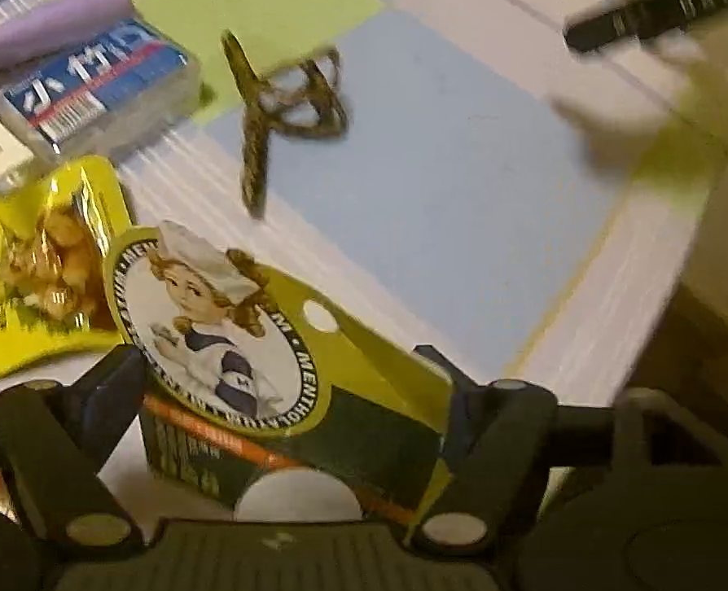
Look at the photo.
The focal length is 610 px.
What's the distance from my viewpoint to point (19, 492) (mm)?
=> I'd estimate 70 mm.
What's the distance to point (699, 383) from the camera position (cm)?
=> 118 cm or so.
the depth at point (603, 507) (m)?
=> I'd estimate 0.07 m.
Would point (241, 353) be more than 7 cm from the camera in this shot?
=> yes
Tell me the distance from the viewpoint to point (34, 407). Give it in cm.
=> Approximately 9 cm.
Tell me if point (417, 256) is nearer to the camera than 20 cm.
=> no
